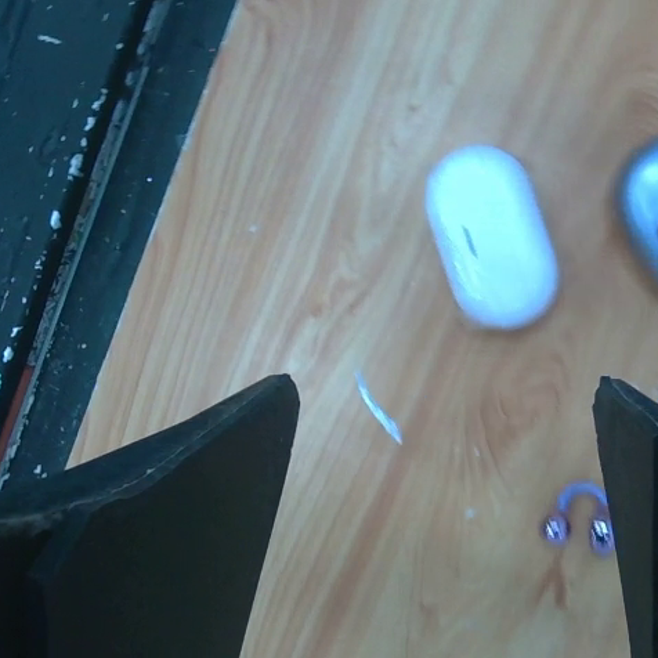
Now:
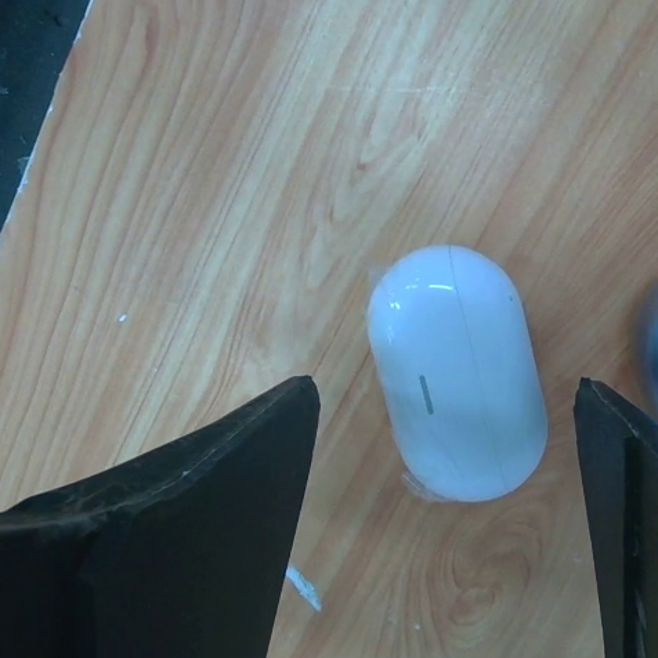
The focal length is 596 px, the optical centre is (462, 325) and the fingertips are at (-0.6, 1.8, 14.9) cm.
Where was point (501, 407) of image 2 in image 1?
[523, 252]
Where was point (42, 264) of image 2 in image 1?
[195, 201]
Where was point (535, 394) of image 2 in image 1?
[546, 243]
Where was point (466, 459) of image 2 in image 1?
[503, 291]
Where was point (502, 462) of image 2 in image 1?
[528, 293]
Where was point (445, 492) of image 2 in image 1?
[490, 320]
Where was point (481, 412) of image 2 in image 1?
[510, 256]
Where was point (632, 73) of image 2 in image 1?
[592, 28]
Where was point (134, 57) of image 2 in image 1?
[259, 52]
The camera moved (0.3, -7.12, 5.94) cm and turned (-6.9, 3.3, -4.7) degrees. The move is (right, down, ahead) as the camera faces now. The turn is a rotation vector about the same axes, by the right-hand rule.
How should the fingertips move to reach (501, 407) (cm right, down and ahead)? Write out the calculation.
In image 1: (523, 252)
Lens distortion: small
With the camera's turn undone = (523, 252) rotated by (6.9, -3.3, 4.7) degrees = (498, 182)
Parallax in y = 182 - 407 = -225 px
Pixels from centre = 182 - 325 = -143 px
Depth = (focal length * move down - pixels from centre * move ahead) / parallax = (596 * (-7.12) - (-143) * 5.94) / (-225) = (-4243.52 - (-849.42)) / (-225) = -3394.1 / (-225) = 15.1 cm
Right of the camera = (x - centre x) * depth / focal length = (501 - 462) * 15.1 / 596 = 1.0 cm
Down from the camera = (y - centre y) * depth / focal length = (407 - 325) * 15.1 / 596 = 2.1 cm
From the fingertips = (right, down, depth) - fingertips = (1.0, 2.1, 15.1) - (-0.6, 1.8, 14.9) = (1.6, 0.3, 0.2) cm
Would the fingertips close on that exact spot? yes
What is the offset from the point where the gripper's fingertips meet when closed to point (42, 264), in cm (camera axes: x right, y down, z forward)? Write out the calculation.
In image 1: (195, 201)
Lens distortion: small
With the camera's turn undone = (195, 201) rotated by (6.9, -3.3, 4.7) degrees = (157, 94)
Parallax in y = 94 - 264 = -170 px
Pixels from centre = 94 - 325 = -231 px
Depth = (focal length * move down - pixels from centre * move ahead) / parallax = (596 * (-7.12) - (-231) * 5.94) / (-170) = (-4243.52 - (-1372.14)) / (-170) = -2871.38 / (-170) = 16.9 cm
Right of the camera: about -12.1 cm
Down from the camera: about -1.8 cm
From the fingertips = (right, down, depth) - fingertips = (-12.1, -1.8, 16.9) - (-0.6, 1.8, 14.9) = (-11.5, -3.6, 2.0) cm
Would the fingertips close on that exact spot? no
